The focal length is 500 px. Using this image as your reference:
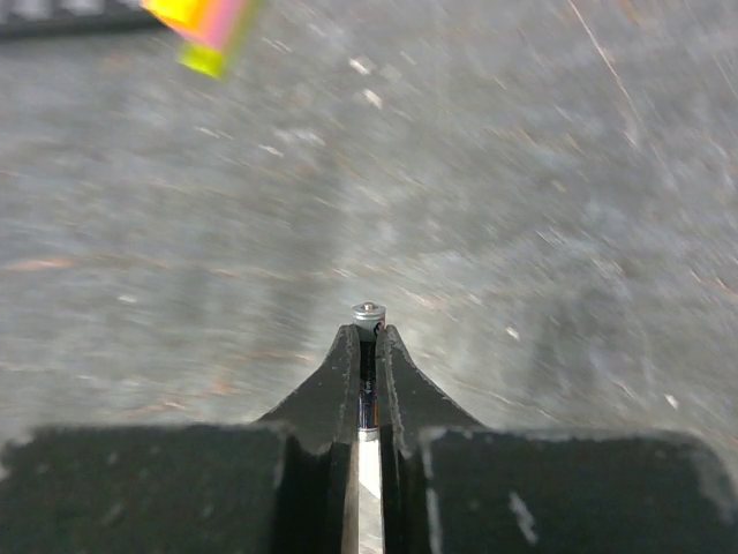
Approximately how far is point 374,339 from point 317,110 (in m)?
0.221

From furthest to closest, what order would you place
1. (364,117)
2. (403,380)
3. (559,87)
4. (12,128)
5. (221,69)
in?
(12,128) > (221,69) > (364,117) > (559,87) > (403,380)

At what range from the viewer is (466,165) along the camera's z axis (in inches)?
10.44

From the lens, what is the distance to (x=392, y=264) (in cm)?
27.4

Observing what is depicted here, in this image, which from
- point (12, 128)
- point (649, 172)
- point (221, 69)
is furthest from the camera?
point (12, 128)

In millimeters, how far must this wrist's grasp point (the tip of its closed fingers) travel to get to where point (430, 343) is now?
114

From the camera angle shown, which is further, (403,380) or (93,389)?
(93,389)

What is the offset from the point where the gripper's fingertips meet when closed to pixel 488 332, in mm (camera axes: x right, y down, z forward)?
(59, 10, 97)

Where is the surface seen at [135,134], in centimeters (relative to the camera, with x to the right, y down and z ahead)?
(-17.8, -10.9, 38.2)

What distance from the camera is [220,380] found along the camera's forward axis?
1.016 feet

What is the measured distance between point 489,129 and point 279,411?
0.717 ft

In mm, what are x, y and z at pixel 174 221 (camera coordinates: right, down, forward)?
(-136, -39, 350)

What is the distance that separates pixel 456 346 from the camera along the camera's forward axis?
0.252 metres

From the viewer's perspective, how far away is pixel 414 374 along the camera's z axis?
0.339ft

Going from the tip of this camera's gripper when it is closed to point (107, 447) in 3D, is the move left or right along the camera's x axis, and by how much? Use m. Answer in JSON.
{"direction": "left", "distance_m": 0.018}

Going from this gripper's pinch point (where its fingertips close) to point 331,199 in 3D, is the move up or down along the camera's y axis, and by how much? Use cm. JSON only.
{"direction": "up", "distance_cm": 6.4}

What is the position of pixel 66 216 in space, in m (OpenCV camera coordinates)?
(-0.243, -0.049, 0.402)

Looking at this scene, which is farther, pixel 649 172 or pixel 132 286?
pixel 132 286

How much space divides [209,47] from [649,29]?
0.269 meters

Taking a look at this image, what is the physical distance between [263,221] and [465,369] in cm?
15.7

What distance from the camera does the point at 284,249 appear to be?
306 mm

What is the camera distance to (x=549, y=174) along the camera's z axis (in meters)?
0.246

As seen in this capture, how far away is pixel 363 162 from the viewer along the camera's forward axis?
29.2 cm

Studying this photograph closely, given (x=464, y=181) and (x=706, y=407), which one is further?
(x=464, y=181)

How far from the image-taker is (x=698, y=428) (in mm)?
203

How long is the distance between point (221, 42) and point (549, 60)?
0.719ft

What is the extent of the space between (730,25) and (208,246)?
0.307 m
